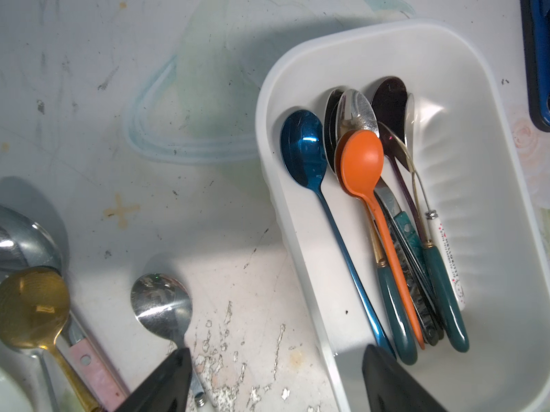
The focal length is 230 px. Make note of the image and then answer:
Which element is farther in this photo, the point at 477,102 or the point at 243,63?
the point at 243,63

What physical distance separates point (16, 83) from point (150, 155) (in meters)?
0.10

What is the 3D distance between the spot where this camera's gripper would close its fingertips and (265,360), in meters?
0.10

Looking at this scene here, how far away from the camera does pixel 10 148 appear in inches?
6.35

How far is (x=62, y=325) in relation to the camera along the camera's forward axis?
146mm

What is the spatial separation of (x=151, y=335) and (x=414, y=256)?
212mm

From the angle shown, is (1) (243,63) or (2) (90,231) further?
(1) (243,63)

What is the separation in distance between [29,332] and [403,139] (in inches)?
11.06

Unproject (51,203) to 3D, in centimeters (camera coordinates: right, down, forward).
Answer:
(-15.4, -0.1, 16.2)

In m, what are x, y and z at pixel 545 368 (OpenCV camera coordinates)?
(0.180, 0.101, 0.145)

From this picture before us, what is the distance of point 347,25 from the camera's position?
0.21m

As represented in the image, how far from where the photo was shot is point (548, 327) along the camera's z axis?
14.9cm

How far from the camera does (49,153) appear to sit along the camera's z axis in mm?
165

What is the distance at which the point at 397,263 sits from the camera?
18.2 cm

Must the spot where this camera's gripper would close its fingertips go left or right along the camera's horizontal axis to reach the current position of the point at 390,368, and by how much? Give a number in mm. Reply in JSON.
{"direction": "right", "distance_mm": 37}

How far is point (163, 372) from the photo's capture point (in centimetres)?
7.5

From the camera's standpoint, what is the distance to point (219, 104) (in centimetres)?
18.7

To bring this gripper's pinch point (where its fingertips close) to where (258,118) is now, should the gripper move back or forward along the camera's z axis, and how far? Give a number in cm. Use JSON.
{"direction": "forward", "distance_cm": 3.1}

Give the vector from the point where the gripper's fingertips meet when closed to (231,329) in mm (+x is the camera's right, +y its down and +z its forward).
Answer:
(-35, 35, 83)

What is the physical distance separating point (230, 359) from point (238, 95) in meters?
0.19

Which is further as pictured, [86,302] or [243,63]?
[243,63]

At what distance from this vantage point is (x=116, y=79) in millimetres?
176

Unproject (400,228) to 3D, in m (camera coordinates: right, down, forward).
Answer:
(0.102, 0.018, 0.185)

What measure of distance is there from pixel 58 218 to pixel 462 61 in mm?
290

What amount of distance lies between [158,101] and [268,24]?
108 mm
